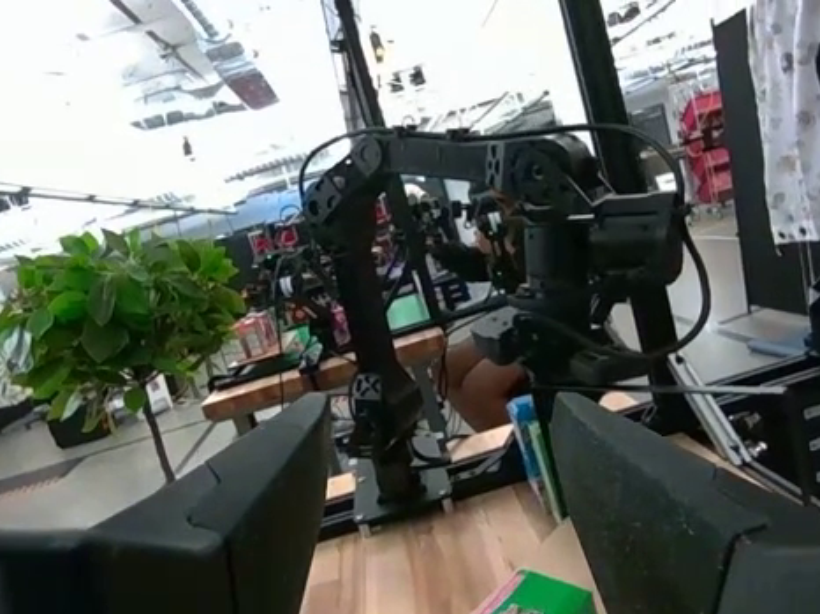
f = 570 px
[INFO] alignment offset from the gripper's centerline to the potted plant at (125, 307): left 24.3 centimetres, down 9.8 centimetres
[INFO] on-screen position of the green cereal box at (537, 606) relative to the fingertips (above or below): below
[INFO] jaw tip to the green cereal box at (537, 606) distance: 20.0 centimetres
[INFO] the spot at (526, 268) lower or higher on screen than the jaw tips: higher
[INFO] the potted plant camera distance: 48.4 centimetres
